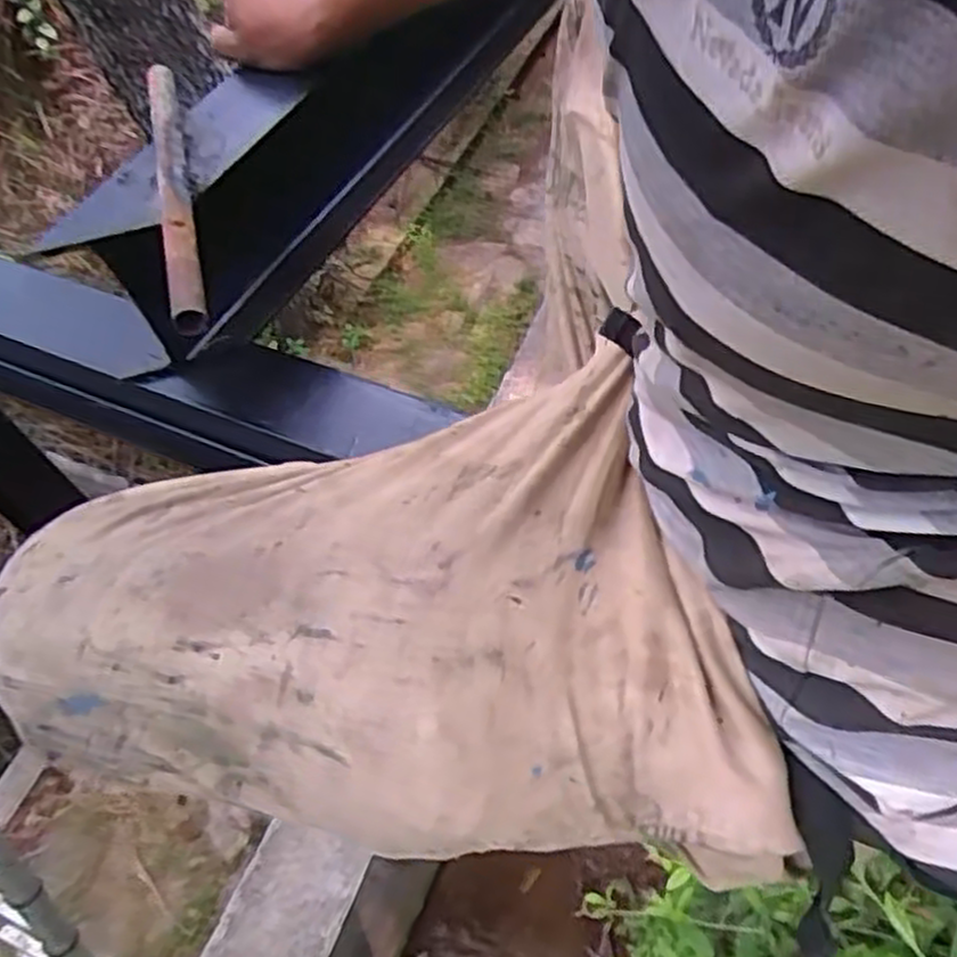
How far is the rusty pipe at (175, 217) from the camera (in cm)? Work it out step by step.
Endpoints: (160, 64), (190, 336)
Real size ≈ 19.5 cm
Size in the image = √((190 − 160)² + (336 − 64)²) = 274 px
Focal length ≈ 850 px
Distance from the camera = focal length × real size ÷ size in the image = 850 × 19.5 ÷ 274 = 60.5 cm
